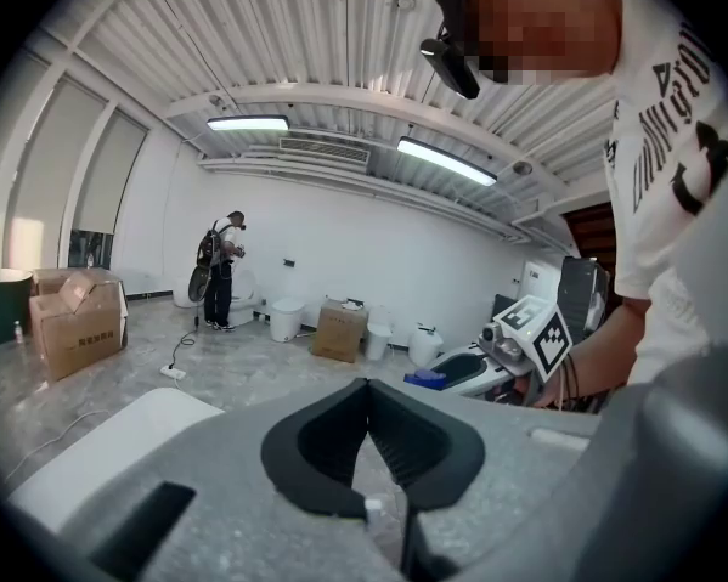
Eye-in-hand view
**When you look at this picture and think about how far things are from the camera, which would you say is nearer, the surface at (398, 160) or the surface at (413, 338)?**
The surface at (398, 160).

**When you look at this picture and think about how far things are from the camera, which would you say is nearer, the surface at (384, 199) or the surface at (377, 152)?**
The surface at (377, 152).

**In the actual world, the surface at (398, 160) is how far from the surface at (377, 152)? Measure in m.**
0.33 meters.

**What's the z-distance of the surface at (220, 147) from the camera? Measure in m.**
2.30 meters.

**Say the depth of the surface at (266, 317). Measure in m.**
2.97 meters.

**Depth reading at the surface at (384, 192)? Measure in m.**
2.83 meters.

